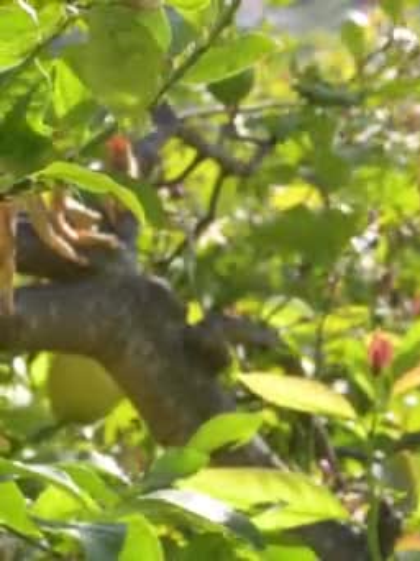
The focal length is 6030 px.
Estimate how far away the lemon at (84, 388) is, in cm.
293.7
